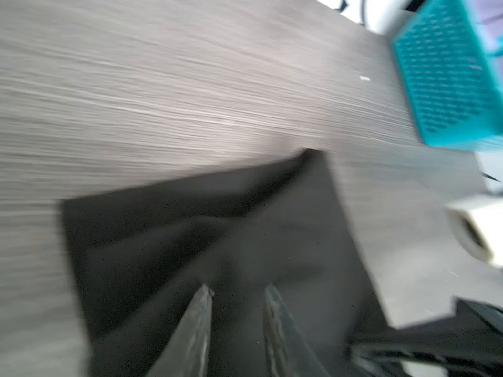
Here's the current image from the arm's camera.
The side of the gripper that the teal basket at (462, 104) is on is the right.
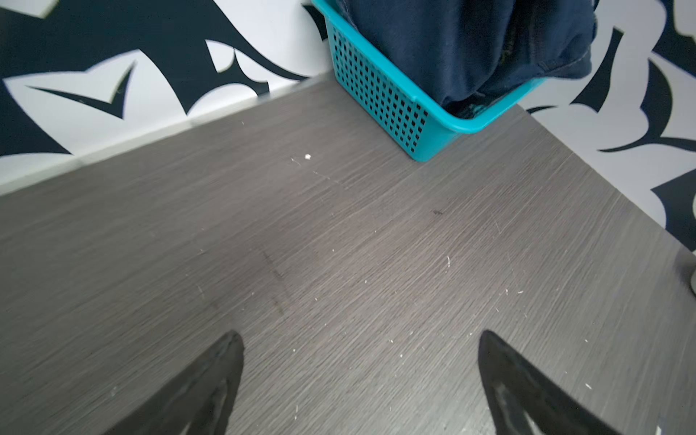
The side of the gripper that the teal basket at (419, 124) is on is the right.
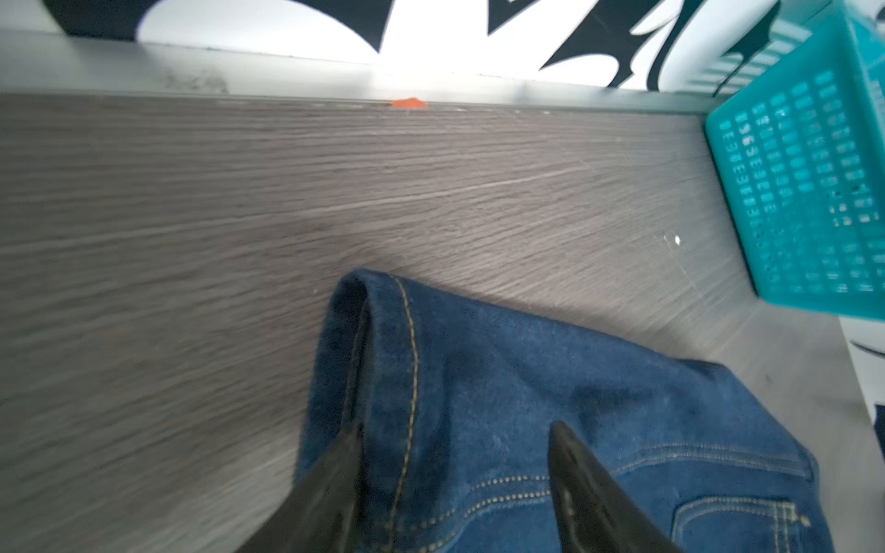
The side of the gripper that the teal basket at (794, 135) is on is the right.
